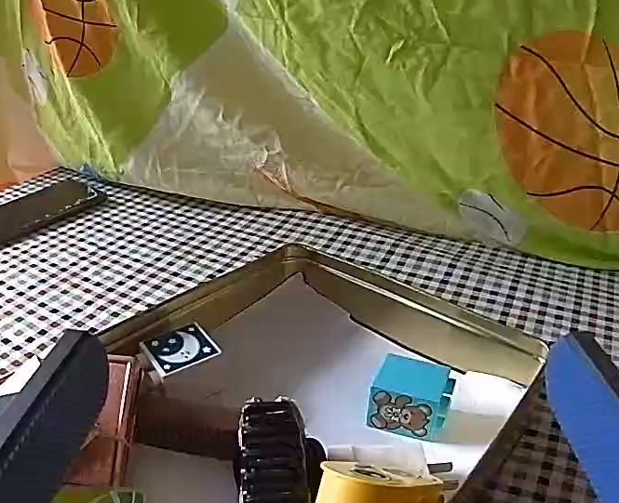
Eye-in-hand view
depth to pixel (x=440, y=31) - 16 inches
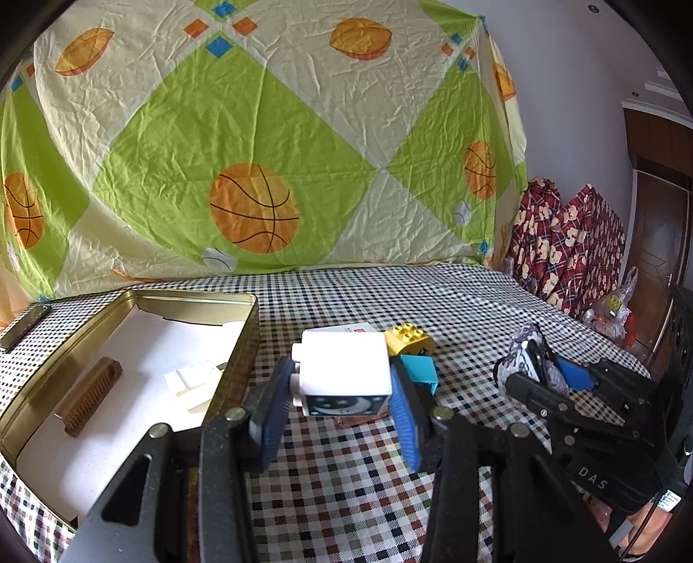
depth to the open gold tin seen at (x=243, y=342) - 9 inches
